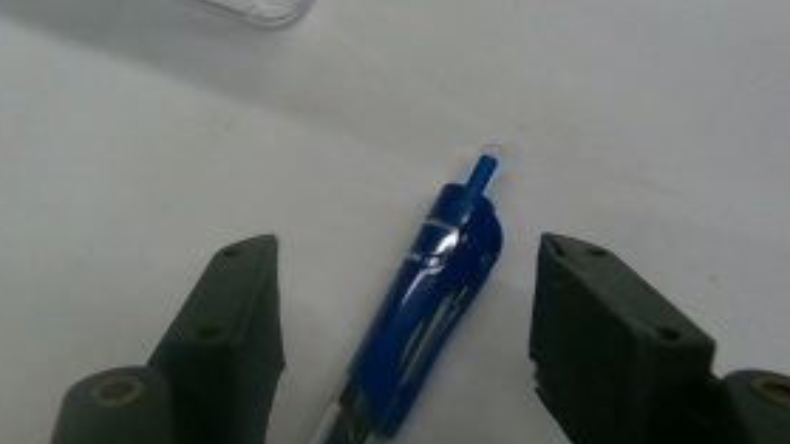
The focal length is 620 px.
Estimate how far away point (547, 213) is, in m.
0.129
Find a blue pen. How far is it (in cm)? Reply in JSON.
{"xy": [443, 272], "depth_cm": 11.9}
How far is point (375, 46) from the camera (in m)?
0.141
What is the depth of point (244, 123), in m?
0.141
